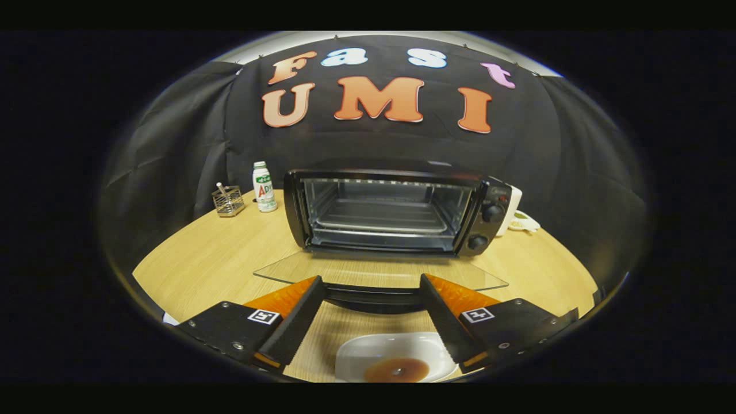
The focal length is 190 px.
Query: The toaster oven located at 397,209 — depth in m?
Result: 0.421 meters
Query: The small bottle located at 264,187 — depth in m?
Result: 0.510 meters
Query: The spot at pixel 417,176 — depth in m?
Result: 0.257 meters
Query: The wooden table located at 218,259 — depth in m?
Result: 0.286 meters
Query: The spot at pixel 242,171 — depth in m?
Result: 0.944 meters
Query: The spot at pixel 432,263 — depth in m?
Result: 0.333 meters
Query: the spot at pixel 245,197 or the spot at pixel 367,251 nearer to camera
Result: the spot at pixel 367,251
